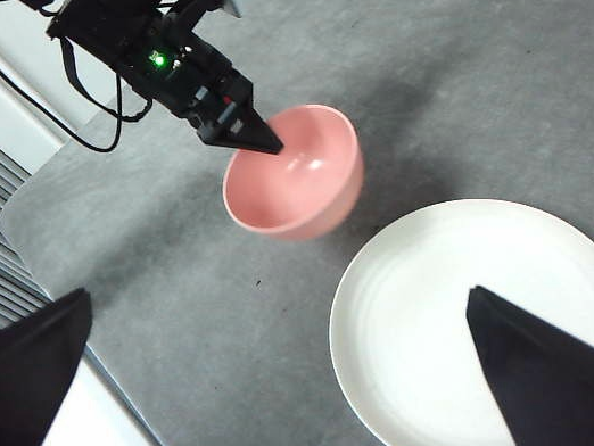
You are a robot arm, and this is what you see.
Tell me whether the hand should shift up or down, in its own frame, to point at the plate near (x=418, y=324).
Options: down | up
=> down
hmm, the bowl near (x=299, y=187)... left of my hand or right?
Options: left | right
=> right
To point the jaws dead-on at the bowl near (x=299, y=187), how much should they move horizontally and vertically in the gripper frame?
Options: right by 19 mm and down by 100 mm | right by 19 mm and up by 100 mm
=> right by 19 mm and down by 100 mm
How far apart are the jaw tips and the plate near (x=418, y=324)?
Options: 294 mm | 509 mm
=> 294 mm
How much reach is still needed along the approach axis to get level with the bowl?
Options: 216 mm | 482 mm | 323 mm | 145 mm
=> 323 mm
